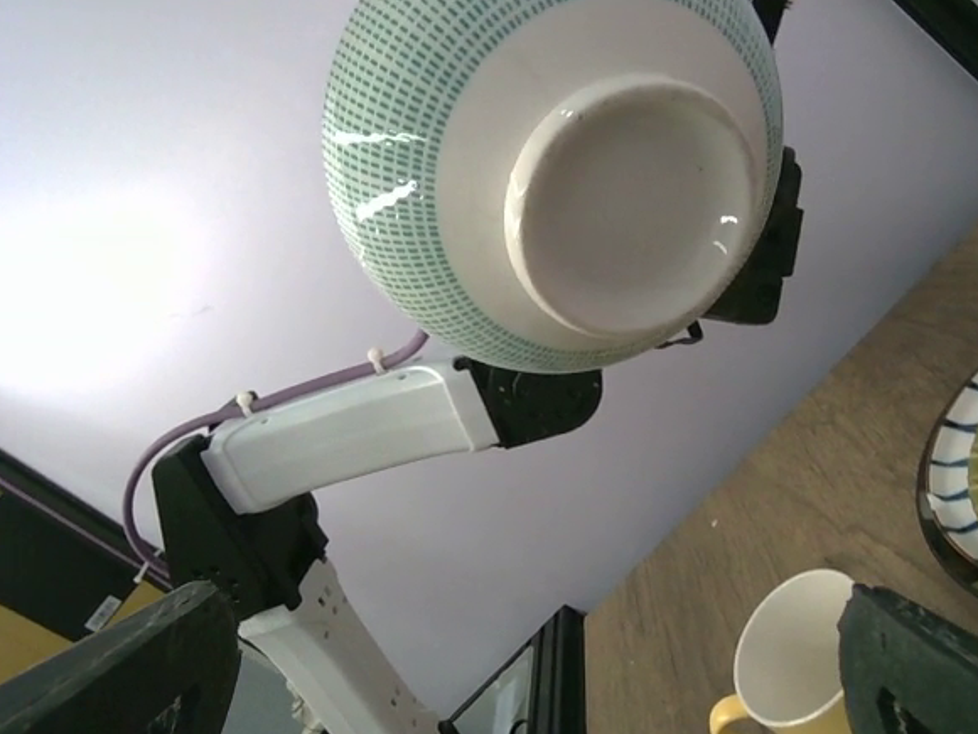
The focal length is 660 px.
Question: Suppose the image is cut down the middle and the two halves trade places. Would the mug at <788, 682> then sit in the left-hand half?
Answer: yes

Question: Coming at the mug at <788, 682> from the side opposite the gripper: is that from the right or left in the image?
Answer: right

